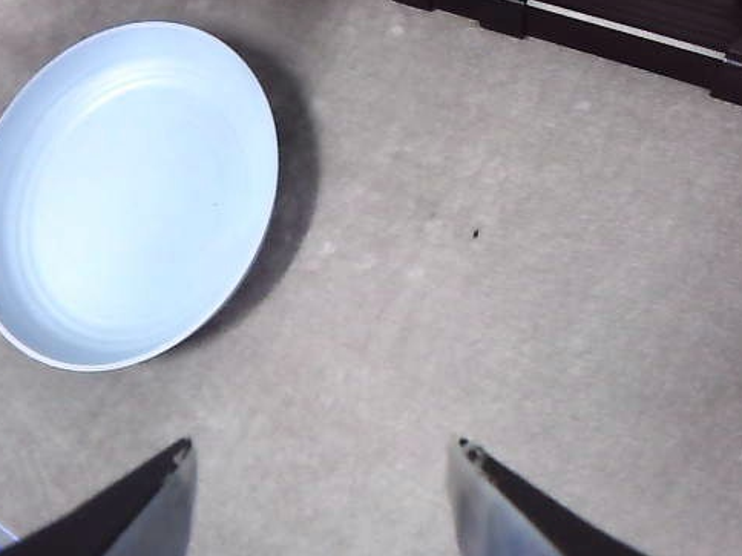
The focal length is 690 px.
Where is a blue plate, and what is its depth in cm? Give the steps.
Pixel: (124, 193)
Edges: (13, 344), (232, 51)
Apparent size = sqrt((232 - 13)^2 + (344 - 51)^2) = 366 px
True size ≈ 19.9 cm
Distance = focal length * true size / apparent size = 690 * 19.9 / 366 = 37.5 cm
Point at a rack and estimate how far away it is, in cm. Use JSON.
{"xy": [629, 20], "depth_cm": 31.5}
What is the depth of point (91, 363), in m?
0.362
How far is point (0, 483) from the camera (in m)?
0.399
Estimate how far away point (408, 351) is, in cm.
33.4
